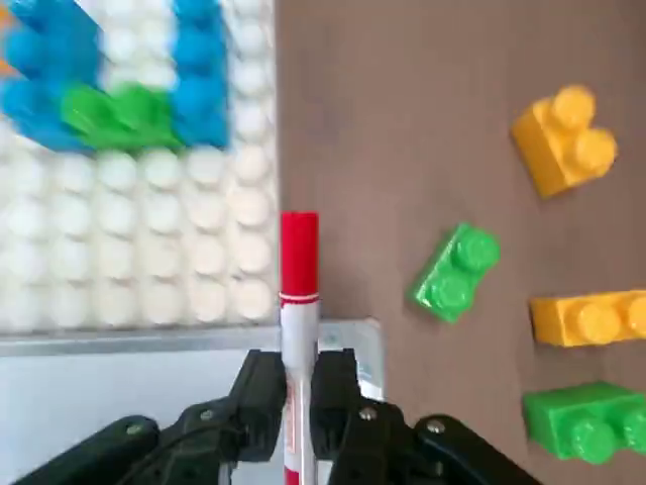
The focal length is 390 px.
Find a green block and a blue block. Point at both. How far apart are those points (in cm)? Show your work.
Green block: at (445, 287), depth ~ 24.1 cm
Blue block: at (52, 50), depth ~ 24.3 cm
Difference in the image plane ~ 28.7 cm
Depth difference = 24.3 - 24.1 = 0.2 cm
Distance = sqrt(difference in the image plane**2 + depth difference**2) = sqrt(28.7**2 + 0.2**2) = 28.7 cm
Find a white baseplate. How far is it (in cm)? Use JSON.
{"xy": [117, 241], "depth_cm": 26.7}
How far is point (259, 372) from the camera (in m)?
0.125
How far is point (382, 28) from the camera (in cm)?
32.3
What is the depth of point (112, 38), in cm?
28.5
